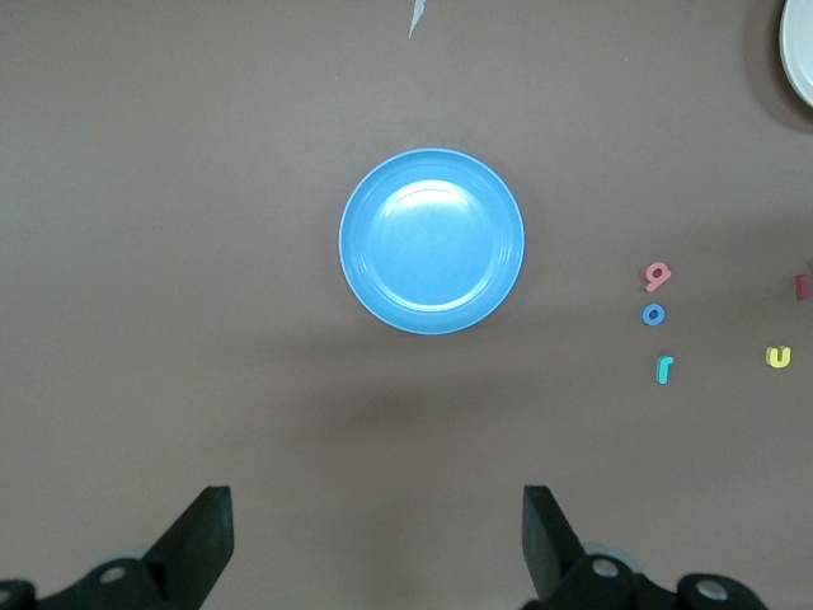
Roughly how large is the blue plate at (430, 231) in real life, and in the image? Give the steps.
Physical size ≈ 19.8 cm
Edge pixels: (366, 306), (497, 175)
Size in pixels = √((497 - 366)² + (306 - 175)²) = 185 px
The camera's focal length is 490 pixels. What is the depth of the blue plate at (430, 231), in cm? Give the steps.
Distance = focal length · physical size / size in pixels = 490 · 19.8 / 185 = 52.4 cm
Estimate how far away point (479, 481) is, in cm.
60.1
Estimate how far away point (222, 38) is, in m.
0.513
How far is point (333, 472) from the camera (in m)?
0.599
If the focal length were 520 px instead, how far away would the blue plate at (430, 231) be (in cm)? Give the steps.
Distance = focal length · physical size / size in pixels = 520 · 19.8 / 185 = 55.7 cm
